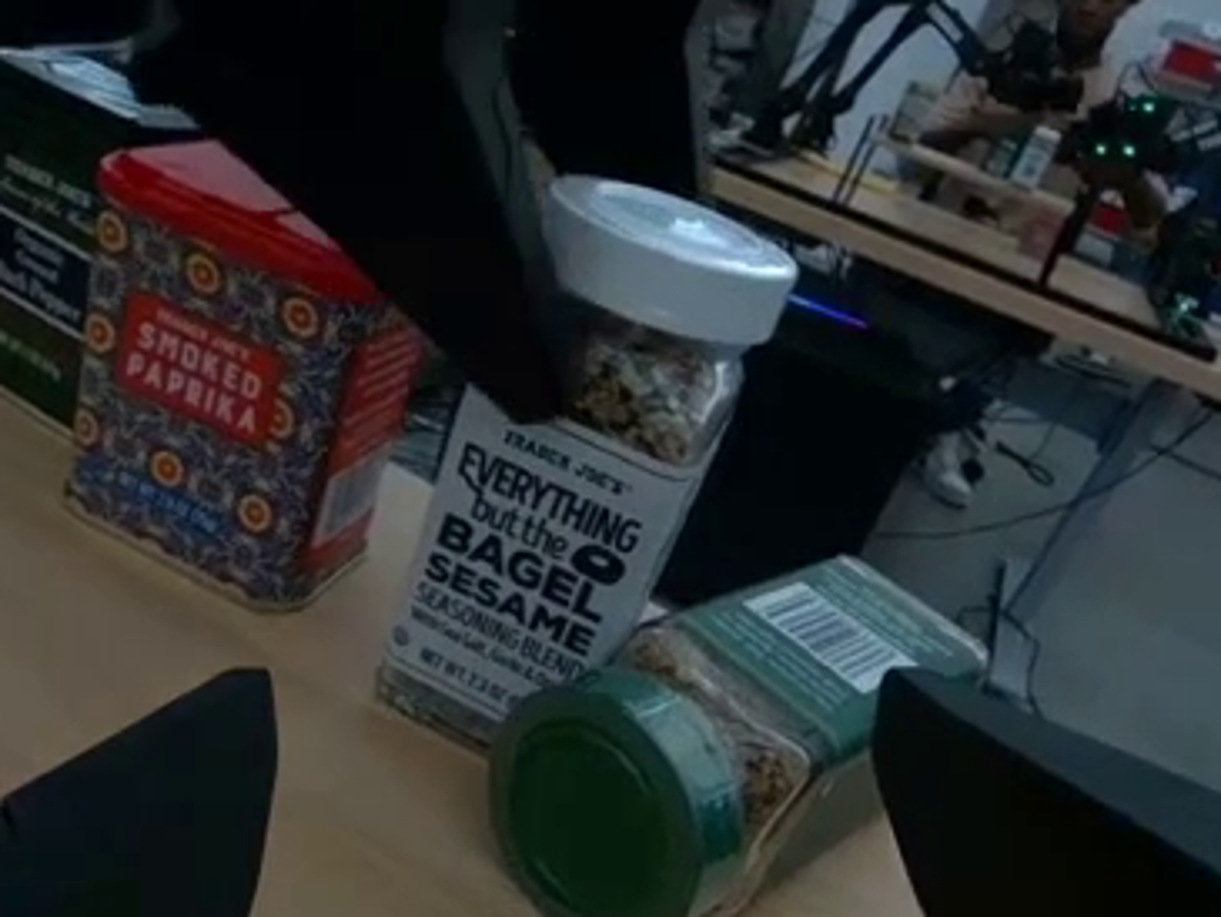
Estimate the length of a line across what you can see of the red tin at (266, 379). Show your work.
True size ≈ 7.2 cm
Opposite edges: (82, 360), (408, 394)
Size in the image = √((408 − 82)² + (394 − 360)²) = 328 px
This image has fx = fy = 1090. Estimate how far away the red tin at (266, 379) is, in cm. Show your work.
Distance from the camera = focal length × true size / size in the image = 1090 × 7.2 / 328 = 23.9 cm
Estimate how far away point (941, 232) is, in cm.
206.9
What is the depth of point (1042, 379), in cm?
234.9
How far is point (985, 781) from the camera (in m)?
0.086
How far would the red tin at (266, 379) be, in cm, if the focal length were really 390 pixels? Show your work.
Distance from the camera = focal length × true size / size in the image = 390 × 7.2 / 328 = 8.6 cm
